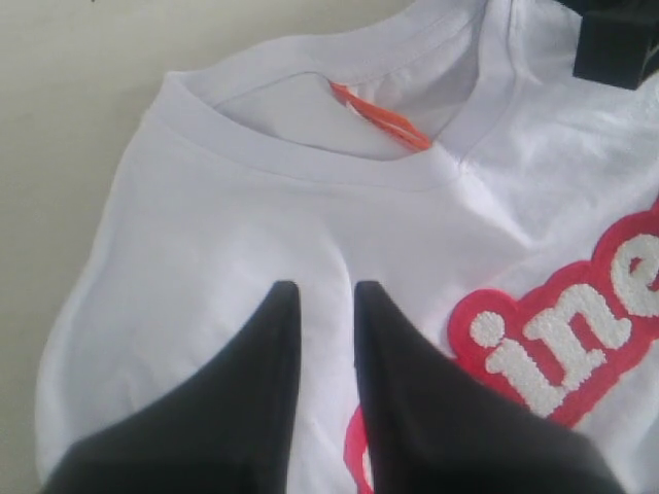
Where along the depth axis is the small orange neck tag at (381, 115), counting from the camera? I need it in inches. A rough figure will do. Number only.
9
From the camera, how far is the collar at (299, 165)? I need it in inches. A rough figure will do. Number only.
9
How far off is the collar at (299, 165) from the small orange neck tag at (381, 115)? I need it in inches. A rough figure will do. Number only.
2
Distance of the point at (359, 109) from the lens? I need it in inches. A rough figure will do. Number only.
9
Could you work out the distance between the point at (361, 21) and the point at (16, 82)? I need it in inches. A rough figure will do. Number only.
6
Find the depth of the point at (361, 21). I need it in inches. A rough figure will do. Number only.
10
